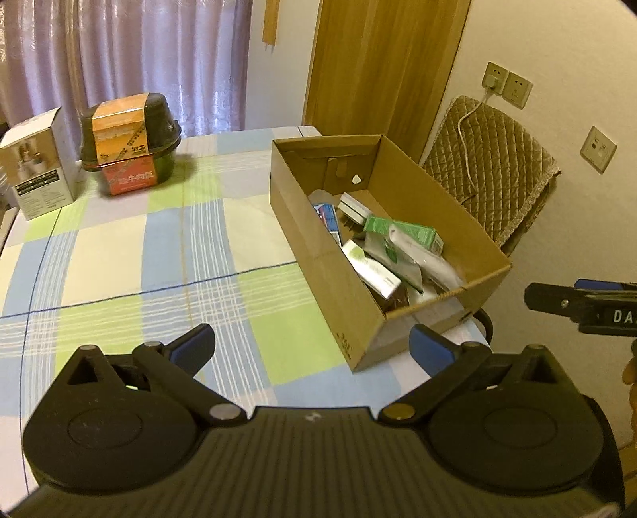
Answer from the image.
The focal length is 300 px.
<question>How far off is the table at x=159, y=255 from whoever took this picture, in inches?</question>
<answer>16.4 inches, roughly.</answer>
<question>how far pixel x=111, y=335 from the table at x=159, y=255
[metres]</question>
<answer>Close to 0.150 metres.</answer>
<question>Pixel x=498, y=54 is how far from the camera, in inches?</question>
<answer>The camera is 23.6 inches from pixel x=498, y=54.</answer>
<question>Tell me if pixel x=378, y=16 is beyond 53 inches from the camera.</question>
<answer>no</answer>
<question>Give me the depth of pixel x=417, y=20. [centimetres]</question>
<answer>Estimated at 61.5 centimetres.</answer>
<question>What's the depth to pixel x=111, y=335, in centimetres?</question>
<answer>Pixel x=111, y=335 sits about 31.5 centimetres away.</answer>
